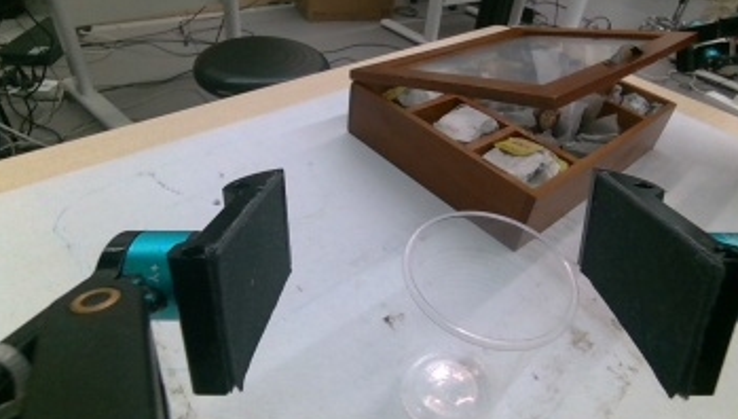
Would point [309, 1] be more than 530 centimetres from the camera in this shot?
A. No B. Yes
A
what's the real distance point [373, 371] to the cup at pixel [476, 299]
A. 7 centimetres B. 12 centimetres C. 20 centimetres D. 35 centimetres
A
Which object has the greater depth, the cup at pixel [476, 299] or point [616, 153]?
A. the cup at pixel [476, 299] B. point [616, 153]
B
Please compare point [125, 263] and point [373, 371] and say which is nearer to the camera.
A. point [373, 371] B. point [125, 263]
B
